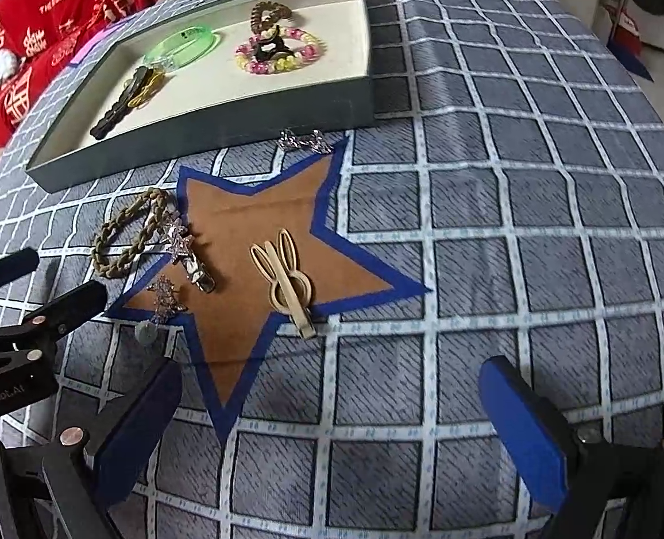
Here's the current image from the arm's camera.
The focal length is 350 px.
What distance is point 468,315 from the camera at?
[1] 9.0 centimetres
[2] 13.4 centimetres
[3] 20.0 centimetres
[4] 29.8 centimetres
2
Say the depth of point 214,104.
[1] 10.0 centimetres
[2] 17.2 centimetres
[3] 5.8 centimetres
2
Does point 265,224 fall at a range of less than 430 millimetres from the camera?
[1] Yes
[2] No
1
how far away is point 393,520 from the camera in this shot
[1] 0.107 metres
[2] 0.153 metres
1
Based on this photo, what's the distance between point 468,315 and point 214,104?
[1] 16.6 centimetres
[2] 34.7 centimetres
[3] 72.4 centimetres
1
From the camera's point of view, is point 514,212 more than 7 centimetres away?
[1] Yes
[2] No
1
